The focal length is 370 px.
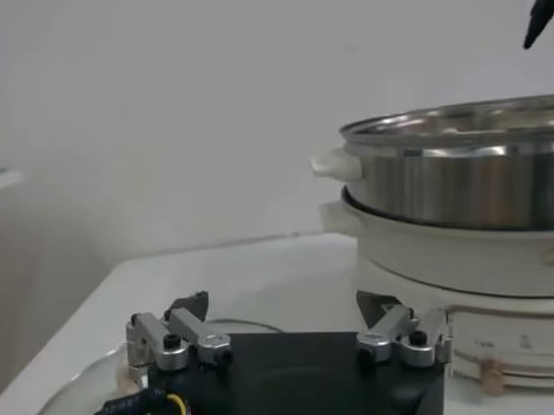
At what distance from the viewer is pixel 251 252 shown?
0.68 metres

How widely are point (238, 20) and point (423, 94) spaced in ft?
1.13

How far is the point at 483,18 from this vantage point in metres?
0.62

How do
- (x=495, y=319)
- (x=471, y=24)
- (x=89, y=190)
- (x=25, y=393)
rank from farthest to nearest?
(x=89, y=190) → (x=471, y=24) → (x=25, y=393) → (x=495, y=319)

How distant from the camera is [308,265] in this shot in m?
0.60

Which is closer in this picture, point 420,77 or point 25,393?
point 25,393

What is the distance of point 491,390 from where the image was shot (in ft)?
1.00

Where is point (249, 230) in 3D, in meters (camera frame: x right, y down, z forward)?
(-0.054, 0.045, 0.729)

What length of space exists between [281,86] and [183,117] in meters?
0.18

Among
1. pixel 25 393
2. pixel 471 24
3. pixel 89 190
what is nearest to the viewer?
pixel 25 393

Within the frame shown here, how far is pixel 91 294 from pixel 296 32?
0.55 metres

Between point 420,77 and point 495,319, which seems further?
point 420,77

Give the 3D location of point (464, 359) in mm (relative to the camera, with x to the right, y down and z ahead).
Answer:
(161, 130, 320)

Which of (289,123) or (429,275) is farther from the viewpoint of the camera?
(289,123)

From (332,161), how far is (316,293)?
0.22 metres

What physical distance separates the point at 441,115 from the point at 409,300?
275 mm

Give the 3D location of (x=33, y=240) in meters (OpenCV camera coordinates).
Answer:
(-0.491, 0.067, 0.723)

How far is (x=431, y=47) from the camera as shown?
638 mm

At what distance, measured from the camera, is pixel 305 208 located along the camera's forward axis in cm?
71.9

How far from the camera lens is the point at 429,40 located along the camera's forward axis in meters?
0.63

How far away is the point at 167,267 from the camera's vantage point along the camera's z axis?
2.162 ft

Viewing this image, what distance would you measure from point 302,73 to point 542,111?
1.168ft

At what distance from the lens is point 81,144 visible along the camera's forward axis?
67.4 centimetres
